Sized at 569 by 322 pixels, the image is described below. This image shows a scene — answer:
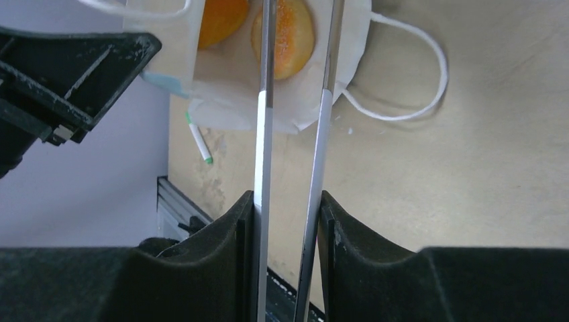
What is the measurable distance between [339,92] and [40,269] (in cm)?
29.8

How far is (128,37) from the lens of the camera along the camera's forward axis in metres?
0.21

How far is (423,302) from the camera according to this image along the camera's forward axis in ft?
0.12

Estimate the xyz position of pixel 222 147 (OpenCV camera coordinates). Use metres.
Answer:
(-0.116, -0.030, 0.501)

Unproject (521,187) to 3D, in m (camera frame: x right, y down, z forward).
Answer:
(0.168, 0.016, 0.207)

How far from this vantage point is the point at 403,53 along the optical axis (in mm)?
258

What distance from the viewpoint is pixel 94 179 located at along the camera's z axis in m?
0.63

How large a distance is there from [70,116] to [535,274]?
24.6cm

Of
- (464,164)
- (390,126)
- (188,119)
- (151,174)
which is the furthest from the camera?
(151,174)

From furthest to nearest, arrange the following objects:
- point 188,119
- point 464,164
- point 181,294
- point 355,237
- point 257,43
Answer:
point 188,119 > point 257,43 > point 464,164 > point 355,237 > point 181,294

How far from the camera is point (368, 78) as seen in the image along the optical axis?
0.939ft

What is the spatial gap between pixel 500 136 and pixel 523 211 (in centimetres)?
5.7

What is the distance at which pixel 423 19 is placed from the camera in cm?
24.3

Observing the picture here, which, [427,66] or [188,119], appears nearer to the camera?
[427,66]

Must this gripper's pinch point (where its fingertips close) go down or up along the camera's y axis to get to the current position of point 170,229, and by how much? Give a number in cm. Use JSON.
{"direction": "down", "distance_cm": 13.9}

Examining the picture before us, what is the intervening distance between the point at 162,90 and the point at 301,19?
19.23 inches

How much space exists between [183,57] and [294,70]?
0.12 metres

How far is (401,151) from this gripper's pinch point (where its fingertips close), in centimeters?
16.3

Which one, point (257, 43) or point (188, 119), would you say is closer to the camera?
point (257, 43)

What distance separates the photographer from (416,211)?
10.42 inches

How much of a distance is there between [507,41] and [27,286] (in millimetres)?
273

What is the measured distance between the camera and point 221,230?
3.61 inches

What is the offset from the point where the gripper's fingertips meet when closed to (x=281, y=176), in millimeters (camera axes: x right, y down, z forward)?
(-10, 0, 246)

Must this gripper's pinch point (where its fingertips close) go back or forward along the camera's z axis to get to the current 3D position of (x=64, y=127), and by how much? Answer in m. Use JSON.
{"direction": "forward", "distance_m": 0.042}

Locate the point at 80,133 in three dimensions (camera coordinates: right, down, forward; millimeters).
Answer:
(-151, -23, 207)

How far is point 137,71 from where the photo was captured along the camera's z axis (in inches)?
8.68

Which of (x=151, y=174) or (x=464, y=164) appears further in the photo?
(x=151, y=174)
